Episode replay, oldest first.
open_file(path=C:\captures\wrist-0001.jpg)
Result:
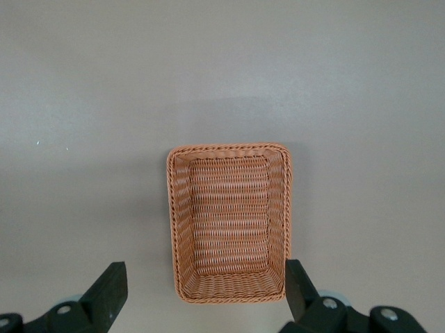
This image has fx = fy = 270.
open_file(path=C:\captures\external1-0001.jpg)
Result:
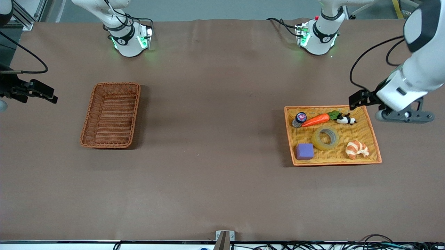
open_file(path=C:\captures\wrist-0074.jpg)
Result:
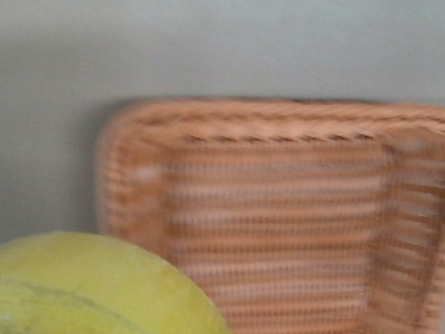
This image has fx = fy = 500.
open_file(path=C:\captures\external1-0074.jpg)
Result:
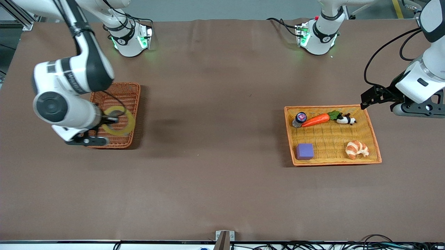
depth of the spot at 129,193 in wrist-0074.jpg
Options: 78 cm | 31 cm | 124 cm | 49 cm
31 cm
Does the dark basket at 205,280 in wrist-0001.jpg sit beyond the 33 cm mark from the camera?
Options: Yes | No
Yes
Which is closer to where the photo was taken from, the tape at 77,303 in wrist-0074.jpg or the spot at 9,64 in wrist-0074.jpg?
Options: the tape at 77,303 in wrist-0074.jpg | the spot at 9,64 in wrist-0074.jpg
the tape at 77,303 in wrist-0074.jpg
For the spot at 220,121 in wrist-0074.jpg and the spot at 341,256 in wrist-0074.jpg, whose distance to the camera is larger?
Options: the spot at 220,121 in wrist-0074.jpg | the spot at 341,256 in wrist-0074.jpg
the spot at 341,256 in wrist-0074.jpg
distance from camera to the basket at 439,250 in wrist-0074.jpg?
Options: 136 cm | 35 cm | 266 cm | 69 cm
35 cm
